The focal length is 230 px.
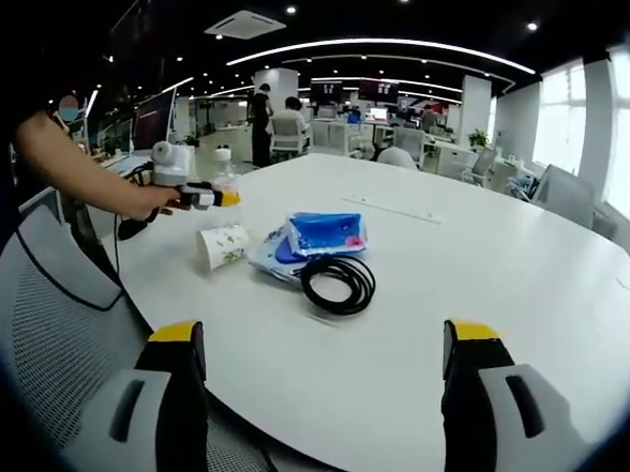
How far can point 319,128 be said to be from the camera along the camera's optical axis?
2.49m

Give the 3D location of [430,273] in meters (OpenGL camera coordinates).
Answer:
(0.205, -0.069, -0.363)

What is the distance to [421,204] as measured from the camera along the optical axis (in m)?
0.64

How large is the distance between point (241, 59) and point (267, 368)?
5912 mm

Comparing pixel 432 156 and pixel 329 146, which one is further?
pixel 432 156

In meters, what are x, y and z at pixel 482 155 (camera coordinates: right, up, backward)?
(2.012, 0.950, -2.043)

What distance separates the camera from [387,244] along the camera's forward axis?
449mm

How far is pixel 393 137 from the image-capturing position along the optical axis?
2911 millimetres

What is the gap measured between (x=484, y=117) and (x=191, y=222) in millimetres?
5865

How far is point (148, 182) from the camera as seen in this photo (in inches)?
11.83

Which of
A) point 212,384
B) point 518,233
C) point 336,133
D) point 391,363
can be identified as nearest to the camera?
point 212,384

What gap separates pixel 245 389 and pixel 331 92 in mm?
3808

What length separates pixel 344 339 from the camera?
258mm

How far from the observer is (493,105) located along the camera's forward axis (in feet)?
11.44

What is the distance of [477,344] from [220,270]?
37.6cm

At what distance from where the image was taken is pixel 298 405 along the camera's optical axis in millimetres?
182
